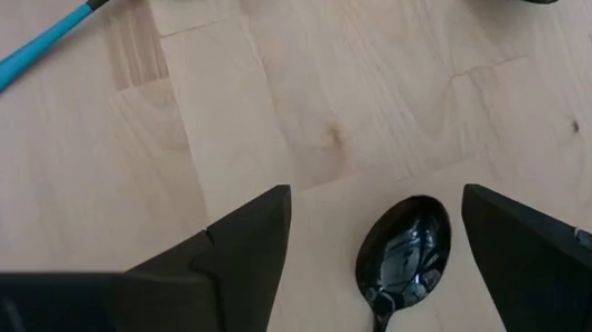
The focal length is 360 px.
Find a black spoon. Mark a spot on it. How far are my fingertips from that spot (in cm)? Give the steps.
Where the fingertips would meet: at (376, 196), depth ≈ 10.9 cm
Black spoon: at (405, 252), depth ≈ 15.9 cm
Forward = object depth - fingertip depth = 15.9 - 10.9 = 5.0 cm
Right of the fingertips ≈ 1.8 cm
Down from the fingertips ≈ 3.3 cm
Straight-line distance = √(forward² + right² + down²) = √(5.0² + 1.8² + 3.3²) = 6.3 cm
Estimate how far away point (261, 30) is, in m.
0.187
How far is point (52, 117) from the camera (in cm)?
17.6
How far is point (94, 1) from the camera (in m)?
0.174
